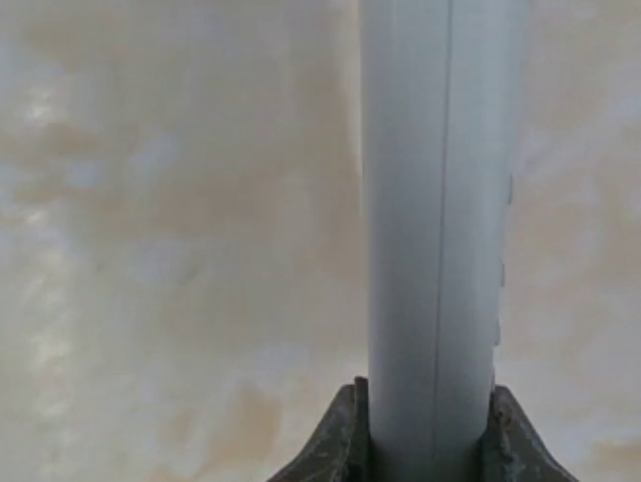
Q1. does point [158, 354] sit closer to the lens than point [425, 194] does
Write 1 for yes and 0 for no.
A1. 0

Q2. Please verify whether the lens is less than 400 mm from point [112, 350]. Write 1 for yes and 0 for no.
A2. 1

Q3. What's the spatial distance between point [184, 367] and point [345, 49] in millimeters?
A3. About 79 mm.

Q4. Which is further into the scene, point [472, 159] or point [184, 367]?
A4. Point [184, 367].

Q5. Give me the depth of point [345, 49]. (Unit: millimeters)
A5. About 185 mm.

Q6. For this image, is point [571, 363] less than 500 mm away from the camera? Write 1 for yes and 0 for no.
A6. 1

